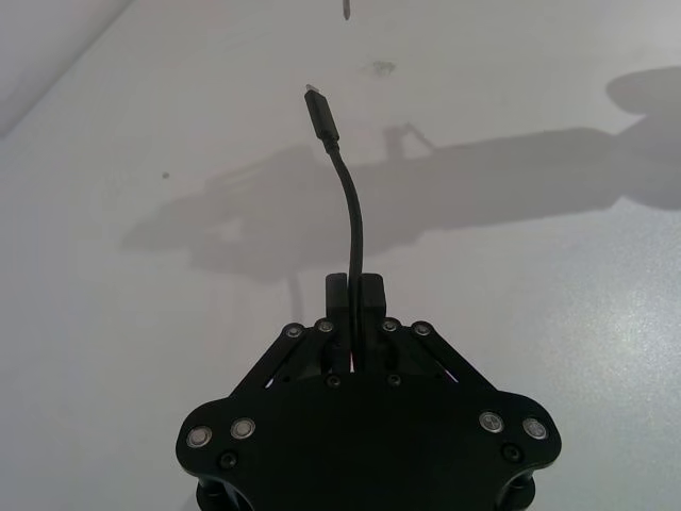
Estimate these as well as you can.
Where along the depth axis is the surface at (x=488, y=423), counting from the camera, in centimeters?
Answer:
10.4 cm
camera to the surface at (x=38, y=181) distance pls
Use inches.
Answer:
14.2 in
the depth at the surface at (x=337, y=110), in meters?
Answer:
0.336 m
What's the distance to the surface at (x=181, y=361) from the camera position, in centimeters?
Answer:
25.4 cm
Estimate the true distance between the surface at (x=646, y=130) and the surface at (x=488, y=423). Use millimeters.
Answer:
269 mm
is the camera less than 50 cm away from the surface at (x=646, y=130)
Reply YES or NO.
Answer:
YES
